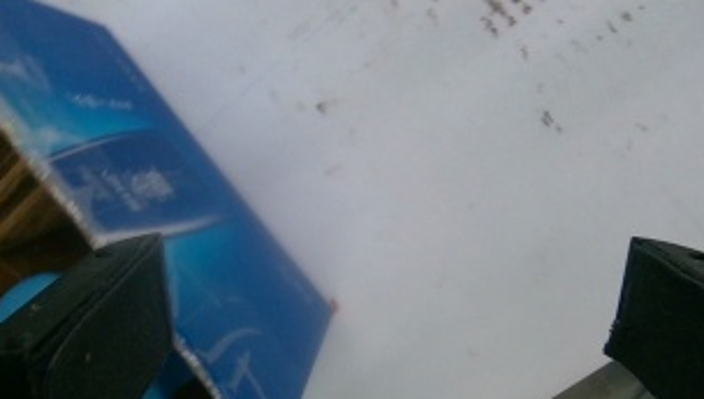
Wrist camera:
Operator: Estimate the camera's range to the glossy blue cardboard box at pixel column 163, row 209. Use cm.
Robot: 23.1
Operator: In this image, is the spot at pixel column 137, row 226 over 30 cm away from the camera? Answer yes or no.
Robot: no
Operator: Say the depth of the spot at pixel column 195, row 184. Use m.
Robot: 0.285
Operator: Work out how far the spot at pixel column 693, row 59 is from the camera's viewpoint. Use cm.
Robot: 31.4
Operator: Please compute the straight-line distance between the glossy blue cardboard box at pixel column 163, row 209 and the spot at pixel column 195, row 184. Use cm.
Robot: 5.6
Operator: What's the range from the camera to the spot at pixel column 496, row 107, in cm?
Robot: 32.5
